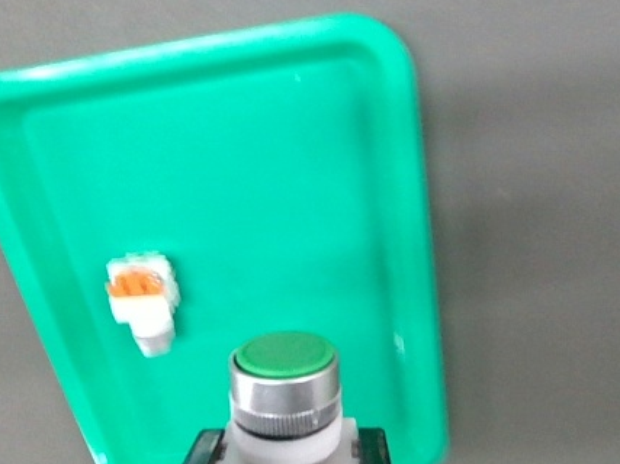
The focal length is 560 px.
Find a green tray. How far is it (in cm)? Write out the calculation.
Location: (251, 157)
Edges: (16, 281), (429, 240)
Apparent span = √((429 − 16)² + (281 − 240)²) = 415 px
Actual span ≈ 26.1 cm
Depth = focal length × actual span ÷ apparent span = 560 × 26.1 ÷ 415 = 35.2 cm
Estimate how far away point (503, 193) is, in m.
0.362
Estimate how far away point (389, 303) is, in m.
0.394
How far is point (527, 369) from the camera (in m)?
0.418
